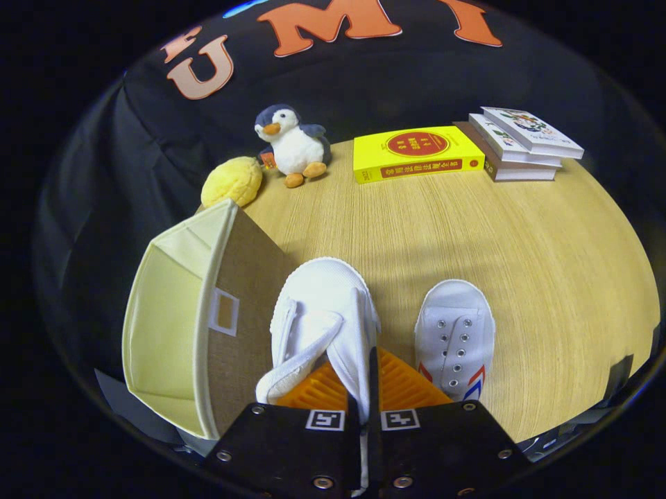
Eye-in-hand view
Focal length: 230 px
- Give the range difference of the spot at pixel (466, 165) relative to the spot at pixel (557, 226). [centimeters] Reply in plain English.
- The gap is 12.4 cm.
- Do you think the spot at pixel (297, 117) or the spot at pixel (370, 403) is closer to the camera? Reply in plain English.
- That would be the spot at pixel (370, 403).
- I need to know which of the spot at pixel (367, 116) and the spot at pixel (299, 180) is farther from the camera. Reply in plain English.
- The spot at pixel (367, 116) is farther.
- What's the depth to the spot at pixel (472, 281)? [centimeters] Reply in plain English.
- Its depth is about 24.4 cm.
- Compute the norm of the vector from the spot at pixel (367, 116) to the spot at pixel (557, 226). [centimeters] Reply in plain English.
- ~59.3 cm
